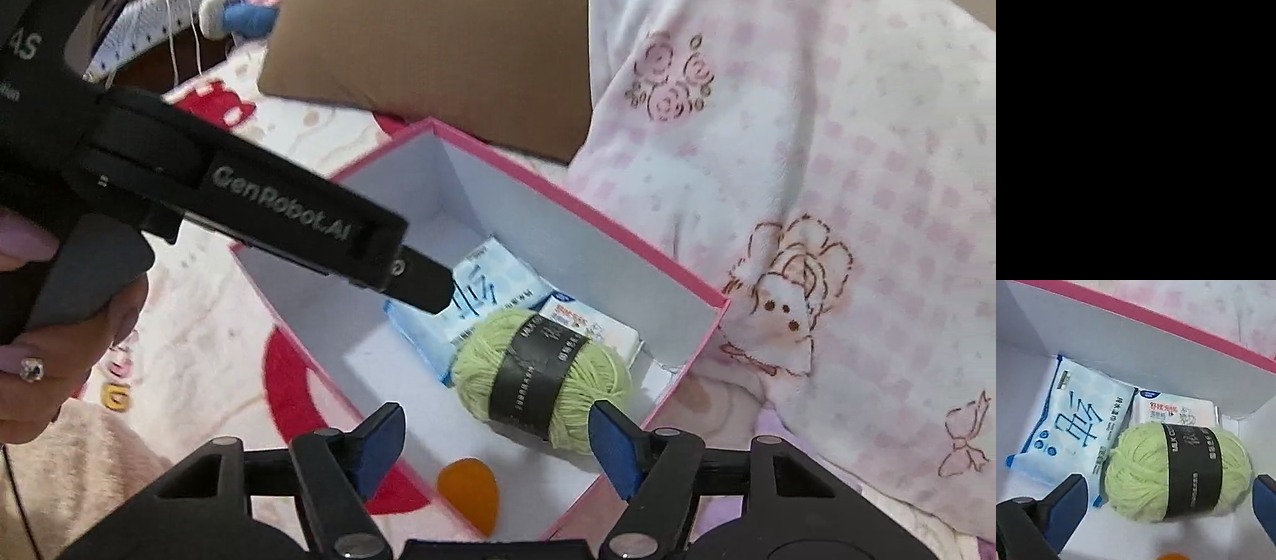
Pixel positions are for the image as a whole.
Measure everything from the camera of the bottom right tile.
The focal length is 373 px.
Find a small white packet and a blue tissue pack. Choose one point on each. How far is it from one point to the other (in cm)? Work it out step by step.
Small white packet: at (1175, 411), depth ≈ 35.4 cm
Blue tissue pack: at (1075, 431), depth ≈ 30.7 cm
Difference across the image ≈ 8.6 cm
Depth difference = 35.4 − 30.7 = 4.7 cm
Total distance = √(difference across the image² + depth difference²) = √(8.6² + 4.7²) = 9.8 cm
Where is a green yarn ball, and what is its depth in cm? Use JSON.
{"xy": [1179, 471], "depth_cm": 27.5}
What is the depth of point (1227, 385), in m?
0.349
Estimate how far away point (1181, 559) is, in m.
0.284
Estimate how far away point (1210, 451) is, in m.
0.286
